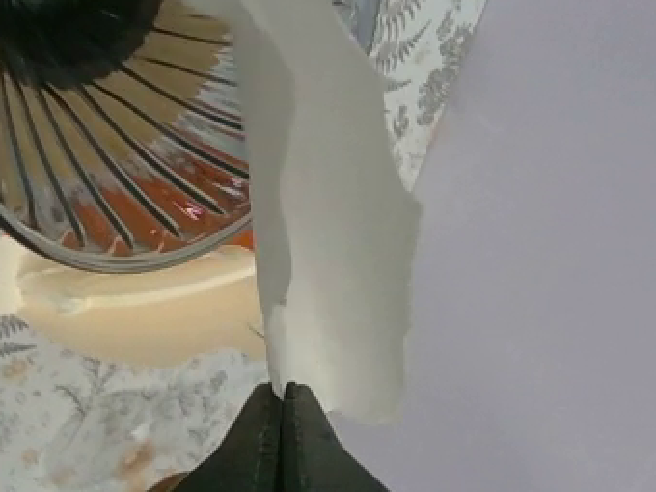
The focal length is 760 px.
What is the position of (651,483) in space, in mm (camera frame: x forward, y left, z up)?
(546, -234, -172)

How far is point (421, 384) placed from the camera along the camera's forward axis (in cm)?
67.0

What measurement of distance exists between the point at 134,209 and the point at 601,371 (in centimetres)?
46.4

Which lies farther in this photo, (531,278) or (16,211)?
(531,278)

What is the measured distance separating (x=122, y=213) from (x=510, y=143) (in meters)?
0.46

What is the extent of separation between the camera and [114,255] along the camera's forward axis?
17.3 cm

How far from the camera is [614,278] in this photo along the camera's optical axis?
0.55m

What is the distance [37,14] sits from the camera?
202mm

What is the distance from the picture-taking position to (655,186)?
0.53 meters

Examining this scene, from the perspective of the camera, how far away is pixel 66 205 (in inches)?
6.64

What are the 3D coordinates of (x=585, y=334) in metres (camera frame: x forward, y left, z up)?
(0.568, -0.191, -0.067)

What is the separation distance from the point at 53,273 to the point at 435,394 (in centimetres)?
38.4

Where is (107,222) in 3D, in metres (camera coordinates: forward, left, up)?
(0.177, 0.052, 0.005)

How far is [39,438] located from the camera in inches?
18.56

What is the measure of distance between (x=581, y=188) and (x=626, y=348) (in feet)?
0.39

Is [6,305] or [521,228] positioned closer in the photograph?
[6,305]

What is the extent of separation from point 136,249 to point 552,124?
0.45 metres

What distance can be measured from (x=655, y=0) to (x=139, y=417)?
0.45m

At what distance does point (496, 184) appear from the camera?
0.60m

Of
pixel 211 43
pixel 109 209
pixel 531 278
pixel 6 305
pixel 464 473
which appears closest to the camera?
pixel 109 209

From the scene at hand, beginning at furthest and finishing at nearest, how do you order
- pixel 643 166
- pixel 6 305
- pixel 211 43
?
pixel 643 166 > pixel 6 305 > pixel 211 43

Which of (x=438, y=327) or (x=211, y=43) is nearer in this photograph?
(x=211, y=43)

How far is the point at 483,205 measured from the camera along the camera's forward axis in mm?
613
